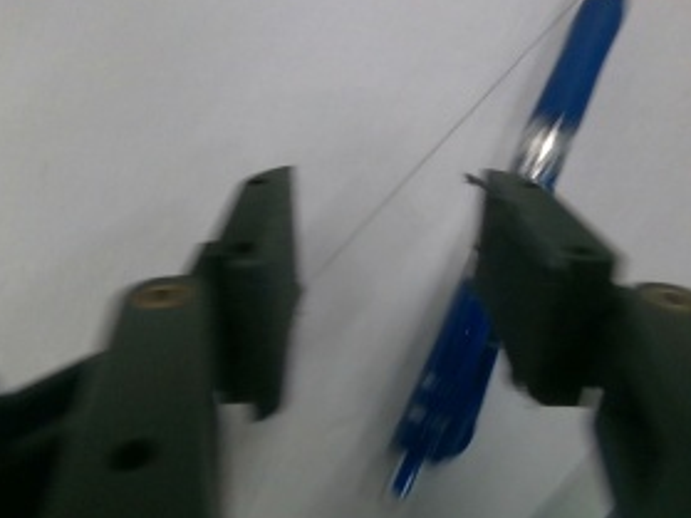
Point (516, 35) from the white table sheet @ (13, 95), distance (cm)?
12.5

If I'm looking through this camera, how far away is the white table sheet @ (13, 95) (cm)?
12.7

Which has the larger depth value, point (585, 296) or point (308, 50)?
point (308, 50)

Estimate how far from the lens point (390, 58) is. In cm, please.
13.7

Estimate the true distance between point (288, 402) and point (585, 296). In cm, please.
7.3

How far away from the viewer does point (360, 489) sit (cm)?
12.2

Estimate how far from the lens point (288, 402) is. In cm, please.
12.4

